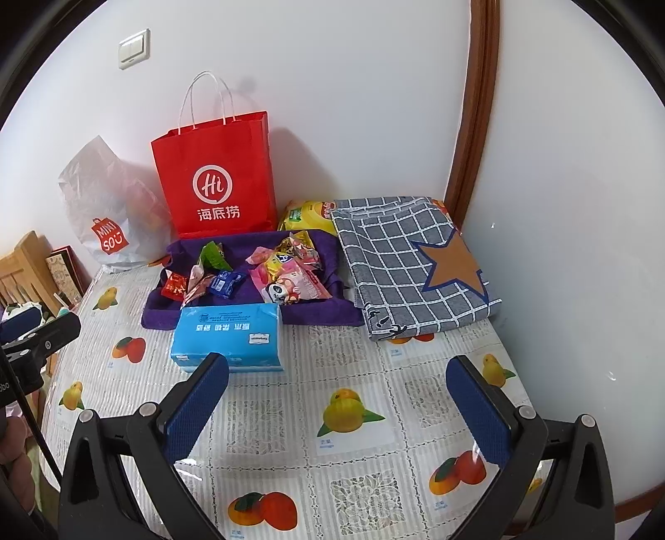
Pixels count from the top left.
Q1. What's the depth to the spot at (118,245) (centimetres)? Just the number.
A1. 40.7

Q2. Check whether the spot at (333,499) lies at a greater depth than the spot at (284,354). Write 1 for yes and 0 for no.
A2. 0

Q3. The spot at (456,151) and the spot at (254,293): which one is nearer to the camera?
A3. spot at (254,293)

